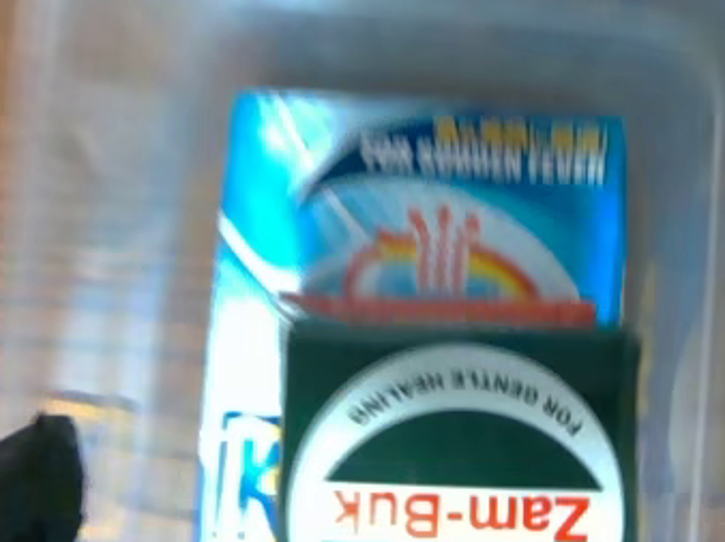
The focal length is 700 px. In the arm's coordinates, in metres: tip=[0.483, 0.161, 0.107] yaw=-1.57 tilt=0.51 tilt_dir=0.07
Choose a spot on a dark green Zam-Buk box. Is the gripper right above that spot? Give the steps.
Dark green Zam-Buk box: at (455, 502)
Spot straight below the gripper: (421, 403)
Error right in the image: about 0.007 m
Error up in the image: about -0.021 m
Image right, in the arm's axes = (cos(yaw), sin(yaw)) = (cos(-1.57), sin(-1.57)) = (0.001, -1.000)
Image up, in the arm's axes = (-sin(yaw), cos(yaw)) = (1.000, 0.001)
Move = error right * image right + error up * image up = 0.007 * (0.001, -1.000) + (-0.021) * (1.000, 0.001) = (-0.021, -0.007) m
Target = tip + move = (0.483, 0.161) + (-0.021, -0.007) = (0.462, 0.154) m
Length of the move = sqrt((-0.021)^2 + (-0.007)^2) = 0.022 m
Lined up (within 0.02 m)? 0.022 >= 0.02, so no
